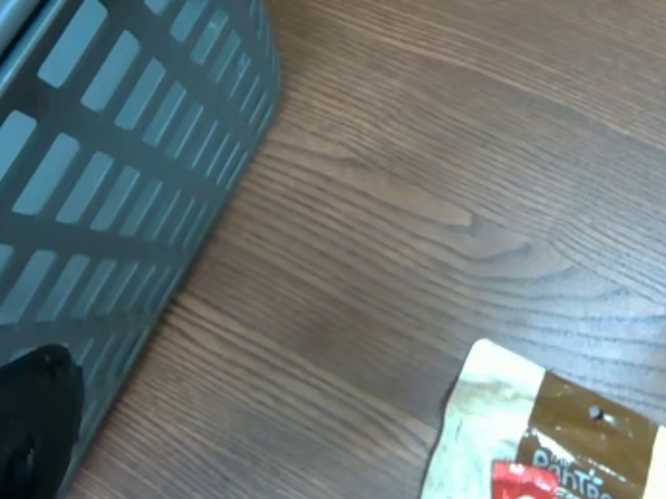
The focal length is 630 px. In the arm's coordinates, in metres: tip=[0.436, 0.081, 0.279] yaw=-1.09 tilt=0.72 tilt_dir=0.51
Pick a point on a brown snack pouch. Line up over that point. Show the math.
Brown snack pouch: at (524, 419)
Where the gripper would land: (412, 346)
Error right in the picture ≈ 0.063 m
Error up in the picture ≈ -0.039 m
Picture right, in the arm's axes = (cos(yaw), sin(yaw)) = (cos(-1.09), sin(-1.09)) = (0.462, -0.887)
Picture up, in the arm's axes = (-sin(yaw), cos(yaw)) = (0.887, 0.462)
Move = error right · picture right + error up · picture up = 0.063 · (0.462, -0.887) + (-0.039) · (0.887, 0.462) = (-0.005, -0.074) m
Goal = tip + move = (0.436, 0.081) + (-0.005, -0.074) = (0.431, 0.007) m
Length of the move = √((-0.005)² + (-0.074)²) = 0.074 m
Lined up already (within 0.02 m)? 0.074 ≥ 0.02, so no
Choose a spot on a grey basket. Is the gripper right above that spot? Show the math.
Grey basket: at (25, 160)
Where the gripper would land: (412, 346)
Error right in the picture ≈ -0.112 m
Error up in the picture ≈ 0.055 m
Picture right, in the arm's axes = (cos(yaw), sin(yaw)) = (cos(-1.09), sin(-1.09)) = (0.462, -0.887)
Picture up, in the arm's axes = (-sin(yaw), cos(yaw)) = (0.887, 0.462)
Move = error right · picture right + error up · picture up = -0.112 · (0.462, -0.887) + 0.055 · (0.887, 0.462) = (-0.003, 0.125) m
Goal = tip + move = (0.436, 0.081) + (-0.003, 0.125) = (0.433, 0.206) m
Length of the move = √((-0.003)² + 0.125²) = 0.125 m
Lined up (within 0.02 m)? 0.125 ≥ 0.02, so no
